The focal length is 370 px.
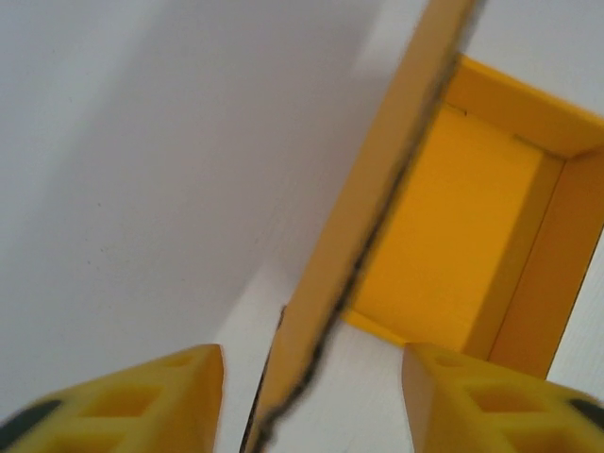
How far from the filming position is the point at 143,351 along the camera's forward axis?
20.5 cm

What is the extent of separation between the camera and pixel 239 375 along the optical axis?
20.4 centimetres

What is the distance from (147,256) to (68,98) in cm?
10.9

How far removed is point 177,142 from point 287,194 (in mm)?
73

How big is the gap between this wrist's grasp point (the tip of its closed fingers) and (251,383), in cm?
12.5

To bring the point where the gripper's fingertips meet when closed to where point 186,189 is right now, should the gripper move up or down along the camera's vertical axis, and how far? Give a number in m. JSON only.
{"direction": "up", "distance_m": 0.056}

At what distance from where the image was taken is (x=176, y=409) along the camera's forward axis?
6.5 cm

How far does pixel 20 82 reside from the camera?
0.732 feet

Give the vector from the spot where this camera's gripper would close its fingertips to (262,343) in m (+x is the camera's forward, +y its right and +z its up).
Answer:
(0.113, -0.022, -0.030)

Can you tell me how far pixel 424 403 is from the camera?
0.08m

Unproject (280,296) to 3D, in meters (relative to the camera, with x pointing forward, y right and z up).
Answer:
(0.210, -0.010, -0.040)

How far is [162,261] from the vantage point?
21.1cm

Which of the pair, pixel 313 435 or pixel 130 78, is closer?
pixel 313 435

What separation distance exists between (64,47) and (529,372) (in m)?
0.32

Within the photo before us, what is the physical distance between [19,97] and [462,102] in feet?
0.87

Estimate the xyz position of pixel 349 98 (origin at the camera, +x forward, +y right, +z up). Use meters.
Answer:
(0.226, 0.031, 0.078)

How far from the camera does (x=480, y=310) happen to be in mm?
207

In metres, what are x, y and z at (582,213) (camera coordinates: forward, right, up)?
(0.193, 0.149, 0.007)

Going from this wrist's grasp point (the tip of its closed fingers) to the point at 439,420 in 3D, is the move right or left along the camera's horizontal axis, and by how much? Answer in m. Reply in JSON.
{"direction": "right", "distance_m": 0.024}

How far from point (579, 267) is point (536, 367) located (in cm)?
5.4

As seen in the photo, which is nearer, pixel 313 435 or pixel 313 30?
pixel 313 435

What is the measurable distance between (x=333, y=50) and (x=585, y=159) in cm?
15.9

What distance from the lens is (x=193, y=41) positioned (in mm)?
229

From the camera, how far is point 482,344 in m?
0.20
